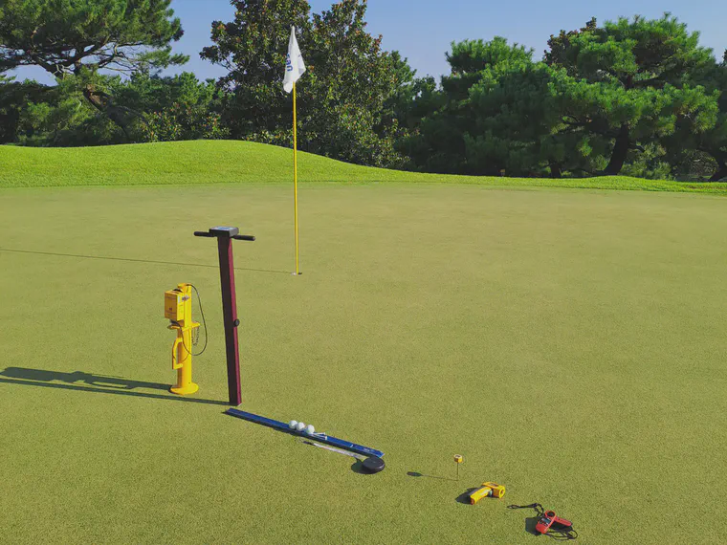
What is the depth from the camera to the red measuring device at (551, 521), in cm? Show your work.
Edges: (534, 527), (572, 524)
Real size across the line of sight ≈ 16.8 cm
Size in the image = √((572 − 534)² + (527 − 524)²) = 38 px
Focal length ≈ 650 px
Depth = focal length × real size ÷ size in the image = 650 × 16.8 ÷ 38 = 287.4 cm
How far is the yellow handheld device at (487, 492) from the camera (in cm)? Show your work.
Edges: (468, 496), (505, 488)
Real size across the line of sight ≈ 18.2 cm
Size in the image = √((505 − 468)² + (496 − 488)²) = 38 px
Depth = focal length × real size ÷ size in the image = 650 × 18.2 ÷ 38 = 311.3 cm
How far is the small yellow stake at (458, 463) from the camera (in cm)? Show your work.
Edges: (455, 454), (458, 480)
Real size across the line of sight ≈ 13.4 cm
Size in the image = √((458 − 455)² + (480 − 454)²) = 26 px
Depth = focal length × real size ÷ size in the image = 650 × 13.4 ÷ 26 = 335.0 cm
